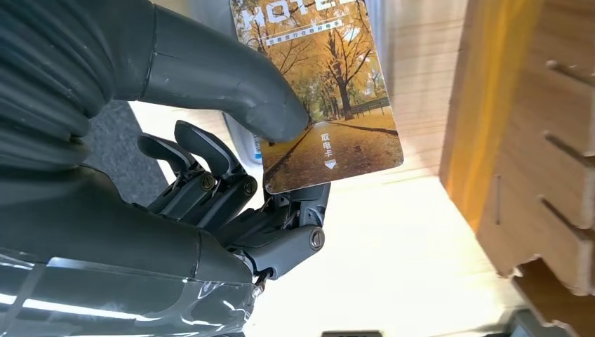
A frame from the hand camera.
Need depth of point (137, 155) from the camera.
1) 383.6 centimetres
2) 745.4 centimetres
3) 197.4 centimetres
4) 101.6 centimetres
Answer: 4
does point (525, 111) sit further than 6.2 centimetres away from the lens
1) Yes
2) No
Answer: 1
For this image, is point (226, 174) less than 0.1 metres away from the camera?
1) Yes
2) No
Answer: 2
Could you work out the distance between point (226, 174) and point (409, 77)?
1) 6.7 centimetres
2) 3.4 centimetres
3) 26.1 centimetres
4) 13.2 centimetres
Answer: 4
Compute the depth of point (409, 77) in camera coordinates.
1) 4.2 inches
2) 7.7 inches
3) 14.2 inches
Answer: 2
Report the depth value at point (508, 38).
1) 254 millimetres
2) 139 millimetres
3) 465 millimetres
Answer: 2
